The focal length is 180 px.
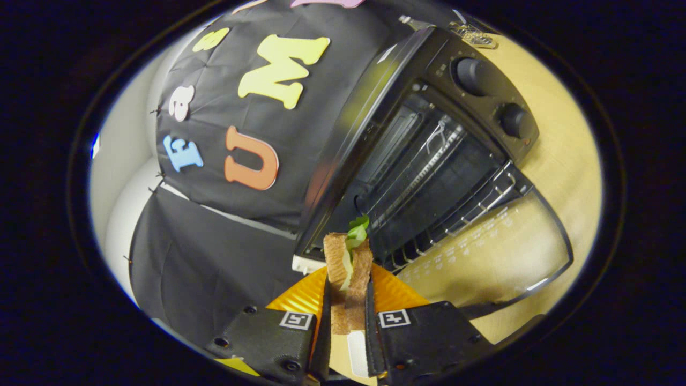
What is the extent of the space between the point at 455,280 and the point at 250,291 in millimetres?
844

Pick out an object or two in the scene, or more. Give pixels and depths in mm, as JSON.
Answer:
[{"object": "orange plate", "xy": [300, 298], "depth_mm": 86}]

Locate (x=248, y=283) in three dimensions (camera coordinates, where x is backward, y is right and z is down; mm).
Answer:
(-649, -473, 459)

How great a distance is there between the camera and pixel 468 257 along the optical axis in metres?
0.17

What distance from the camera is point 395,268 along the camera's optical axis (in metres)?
0.23

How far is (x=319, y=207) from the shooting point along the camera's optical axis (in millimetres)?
163

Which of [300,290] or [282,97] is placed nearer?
[300,290]

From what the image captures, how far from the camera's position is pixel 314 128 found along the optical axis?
1.798 feet

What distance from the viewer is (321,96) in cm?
46.8

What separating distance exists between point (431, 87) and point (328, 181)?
0.11 meters

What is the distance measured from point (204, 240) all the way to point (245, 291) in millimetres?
378

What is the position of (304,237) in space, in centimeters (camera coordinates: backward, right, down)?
(-20.3, -5.2, 5.2)

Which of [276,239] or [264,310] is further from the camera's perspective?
[276,239]

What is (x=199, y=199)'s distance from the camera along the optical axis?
0.86 m

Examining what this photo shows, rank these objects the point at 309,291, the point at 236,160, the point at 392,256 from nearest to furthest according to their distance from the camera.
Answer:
the point at 309,291 < the point at 392,256 < the point at 236,160

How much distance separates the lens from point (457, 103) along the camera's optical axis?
85 mm

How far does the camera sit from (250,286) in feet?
2.11

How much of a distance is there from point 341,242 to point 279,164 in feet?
2.08
